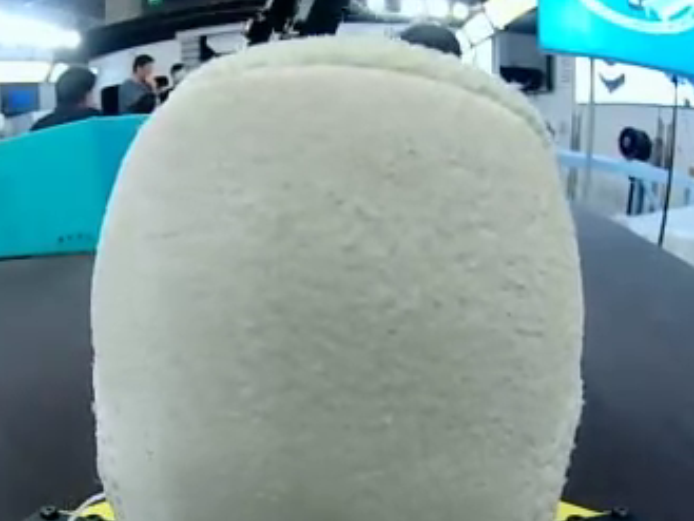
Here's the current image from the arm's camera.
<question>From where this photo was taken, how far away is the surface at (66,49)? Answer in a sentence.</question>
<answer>Measured from the camera, the surface at (66,49) is 482.9cm away.</answer>
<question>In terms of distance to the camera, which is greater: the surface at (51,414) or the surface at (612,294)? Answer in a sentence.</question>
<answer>Seen from the camera, of the surface at (51,414) and the surface at (612,294) the further one is the surface at (612,294).</answer>
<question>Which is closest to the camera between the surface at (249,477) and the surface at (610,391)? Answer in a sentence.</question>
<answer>Comparing how far the surface at (249,477) and the surface at (610,391) are from the camera, the nearer is the surface at (249,477).</answer>
